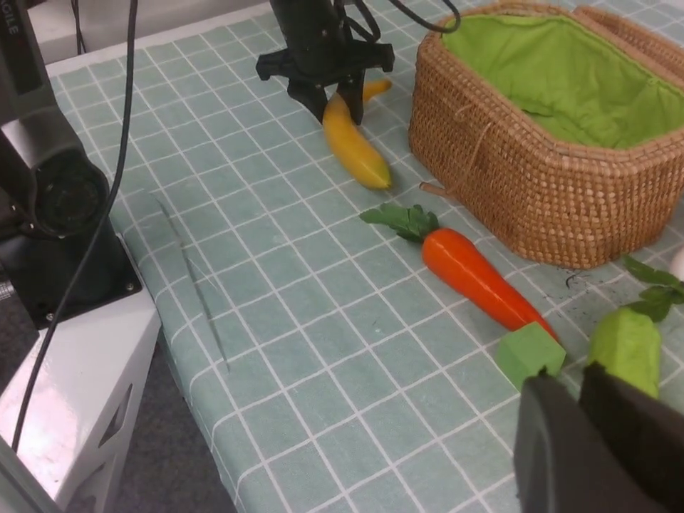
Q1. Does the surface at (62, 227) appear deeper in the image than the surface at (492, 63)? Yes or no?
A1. No

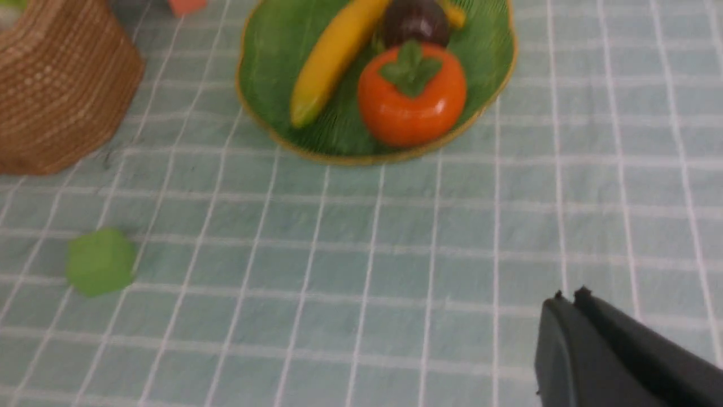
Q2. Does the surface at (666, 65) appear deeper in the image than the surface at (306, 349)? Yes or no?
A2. Yes

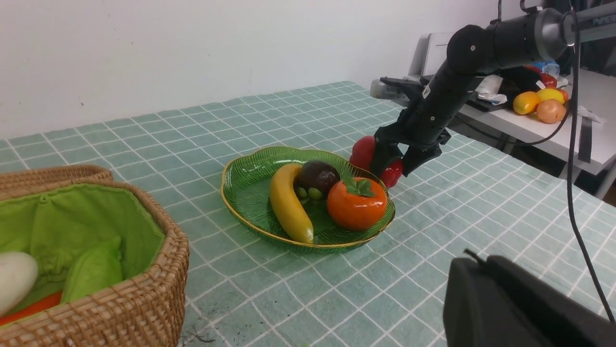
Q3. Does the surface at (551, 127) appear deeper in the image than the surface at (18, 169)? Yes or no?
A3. Yes

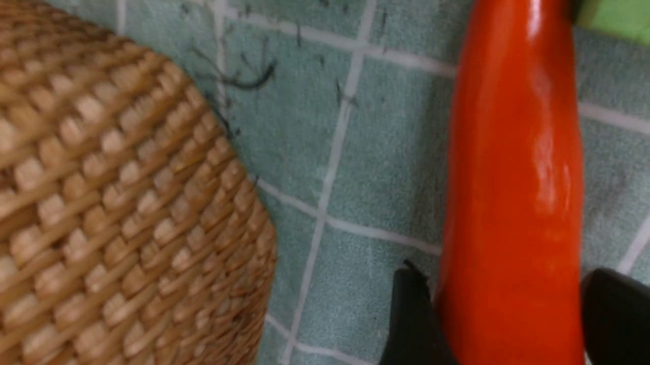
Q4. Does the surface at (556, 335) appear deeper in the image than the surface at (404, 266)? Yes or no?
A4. No

